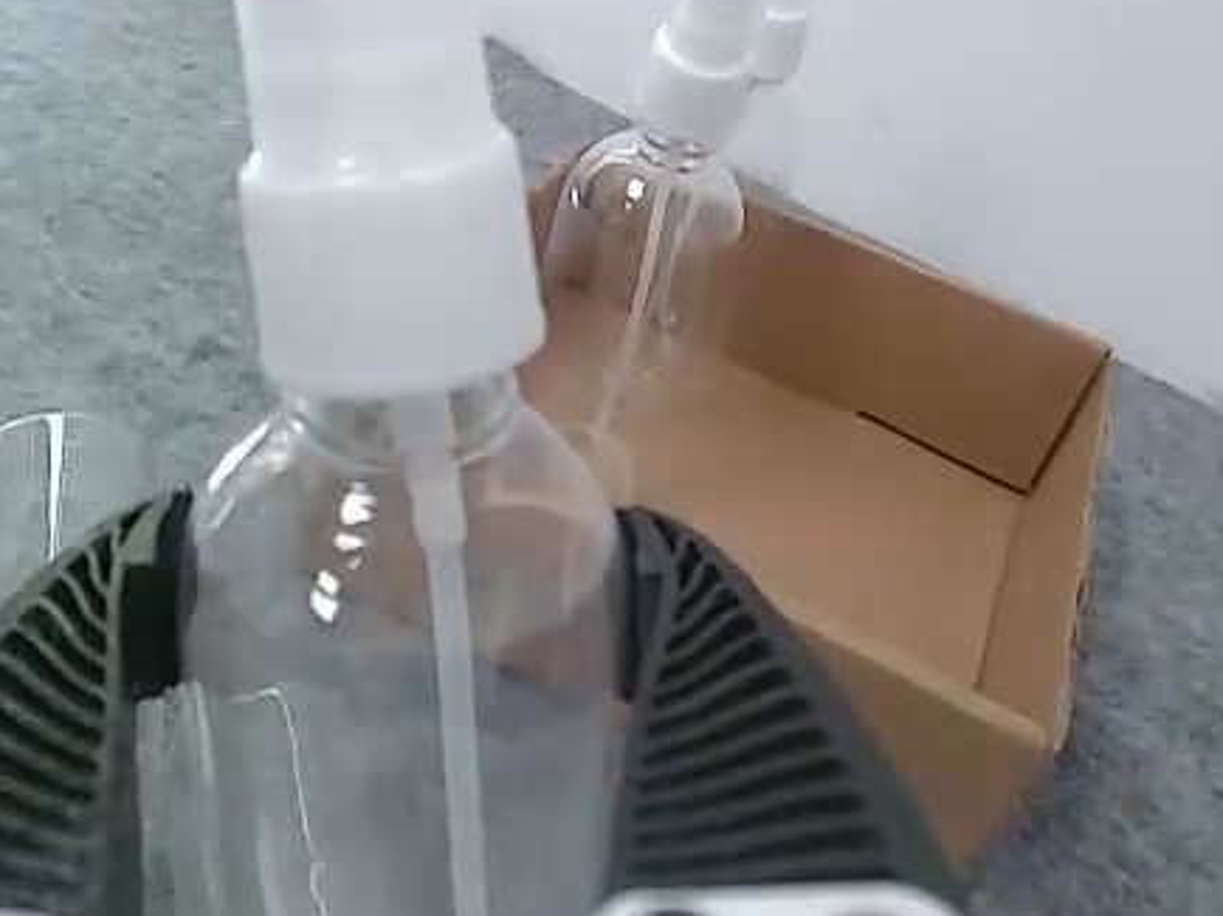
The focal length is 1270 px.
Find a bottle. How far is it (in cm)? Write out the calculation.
Pixel: (646, 221)
Endpoints: (565, 185), (735, 235)
Span in pixels = sqrt((735 - 565)^2 + (235 - 185)^2) = 177 px
True span ≈ 4.1 cm
Distance from the camera = focal length * true span / span in pixels = 1270 * 4.1 / 177 = 29.4 cm
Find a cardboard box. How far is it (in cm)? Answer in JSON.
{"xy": [886, 446], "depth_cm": 37.6}
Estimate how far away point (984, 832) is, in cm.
23.9
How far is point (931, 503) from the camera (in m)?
0.359
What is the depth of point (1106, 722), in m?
0.307
